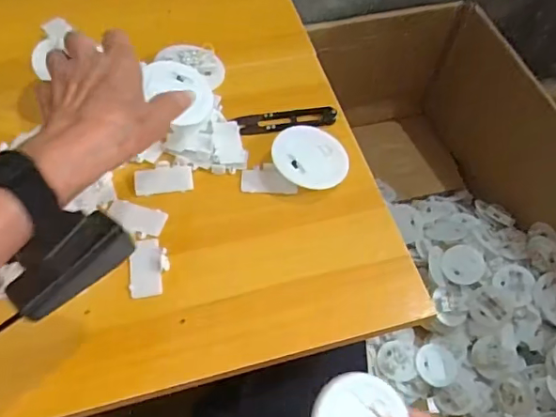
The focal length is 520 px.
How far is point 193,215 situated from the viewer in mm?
429

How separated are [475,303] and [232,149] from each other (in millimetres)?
571

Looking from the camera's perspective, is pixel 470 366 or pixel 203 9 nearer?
pixel 203 9

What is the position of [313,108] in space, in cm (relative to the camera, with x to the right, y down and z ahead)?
(3.3, -9.4, 49.2)

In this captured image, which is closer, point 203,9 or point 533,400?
point 203,9

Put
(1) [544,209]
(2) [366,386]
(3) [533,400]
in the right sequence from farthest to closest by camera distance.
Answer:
1. (1) [544,209]
2. (3) [533,400]
3. (2) [366,386]

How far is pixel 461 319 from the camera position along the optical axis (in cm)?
83.9

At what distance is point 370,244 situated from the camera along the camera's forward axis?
1.369ft

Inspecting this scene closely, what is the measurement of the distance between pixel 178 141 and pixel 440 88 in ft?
2.43

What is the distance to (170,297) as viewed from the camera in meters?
0.39

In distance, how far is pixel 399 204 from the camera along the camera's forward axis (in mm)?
944

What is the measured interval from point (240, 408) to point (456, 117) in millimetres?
817

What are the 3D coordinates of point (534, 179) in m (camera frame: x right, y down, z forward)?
(0.446, -0.050, 0.910)

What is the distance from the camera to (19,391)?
350mm

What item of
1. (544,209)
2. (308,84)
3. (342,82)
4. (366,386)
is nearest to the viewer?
(366,386)

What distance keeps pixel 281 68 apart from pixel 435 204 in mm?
554

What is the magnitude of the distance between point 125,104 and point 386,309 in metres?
0.23

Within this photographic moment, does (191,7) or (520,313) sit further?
(520,313)

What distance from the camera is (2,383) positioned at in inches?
13.75

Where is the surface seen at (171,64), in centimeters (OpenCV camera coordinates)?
(-9.6, -13.0, 47.1)

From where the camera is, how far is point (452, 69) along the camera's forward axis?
39.61 inches

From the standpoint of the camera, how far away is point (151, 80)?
460 millimetres

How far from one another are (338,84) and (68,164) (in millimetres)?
972
